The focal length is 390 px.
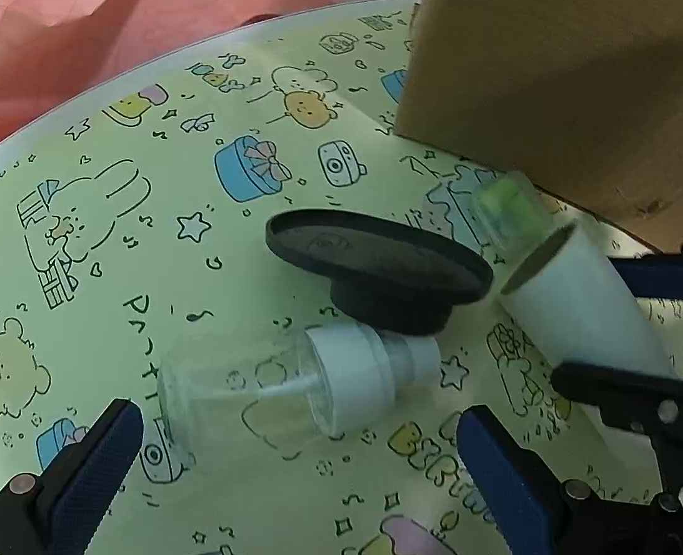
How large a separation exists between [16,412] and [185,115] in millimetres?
141

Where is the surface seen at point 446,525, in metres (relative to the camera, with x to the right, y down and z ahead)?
(0.040, 0.086, 0.111)

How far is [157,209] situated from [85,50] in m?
0.116

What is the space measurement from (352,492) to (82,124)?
189 millimetres

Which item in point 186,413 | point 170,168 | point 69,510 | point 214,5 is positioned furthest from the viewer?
point 214,5

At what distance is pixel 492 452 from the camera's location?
0.081 m

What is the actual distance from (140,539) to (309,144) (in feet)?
0.532

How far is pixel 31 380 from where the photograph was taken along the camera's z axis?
4.02 inches

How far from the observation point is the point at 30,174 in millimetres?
125

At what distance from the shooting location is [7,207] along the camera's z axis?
0.388ft

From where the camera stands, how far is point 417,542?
10.8 centimetres

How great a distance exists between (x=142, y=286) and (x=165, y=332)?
0.019m

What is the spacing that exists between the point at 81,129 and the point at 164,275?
89 mm

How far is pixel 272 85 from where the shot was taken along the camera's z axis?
6.28 inches

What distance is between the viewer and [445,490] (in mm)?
115

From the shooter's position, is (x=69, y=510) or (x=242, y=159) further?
(x=242, y=159)

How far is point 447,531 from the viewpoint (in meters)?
0.110

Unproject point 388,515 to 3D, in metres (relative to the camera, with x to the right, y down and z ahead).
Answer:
(0.018, 0.079, 0.110)

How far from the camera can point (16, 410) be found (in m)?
0.097

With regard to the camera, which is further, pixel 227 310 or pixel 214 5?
pixel 214 5

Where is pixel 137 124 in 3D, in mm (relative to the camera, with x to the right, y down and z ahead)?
(-88, -68, 142)

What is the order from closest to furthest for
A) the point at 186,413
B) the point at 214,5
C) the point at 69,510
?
the point at 69,510 < the point at 186,413 < the point at 214,5

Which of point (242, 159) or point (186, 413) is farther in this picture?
point (242, 159)
